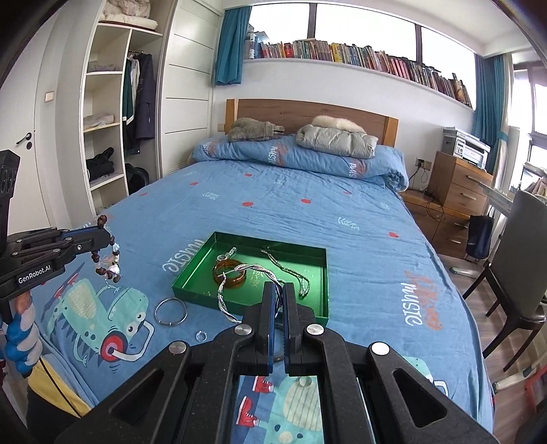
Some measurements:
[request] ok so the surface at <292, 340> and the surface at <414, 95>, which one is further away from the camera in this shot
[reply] The surface at <414, 95> is the farther one.
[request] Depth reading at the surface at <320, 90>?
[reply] Looks like 1.52 m.
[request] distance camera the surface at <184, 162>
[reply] Looks like 1.70 m.
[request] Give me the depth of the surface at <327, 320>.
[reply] Roughly 0.34 m.
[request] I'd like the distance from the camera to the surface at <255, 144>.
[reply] Close to 1.39 m.
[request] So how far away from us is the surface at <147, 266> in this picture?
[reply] Somewhere near 0.44 m.
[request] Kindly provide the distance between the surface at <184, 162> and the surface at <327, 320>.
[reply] 1.84 m
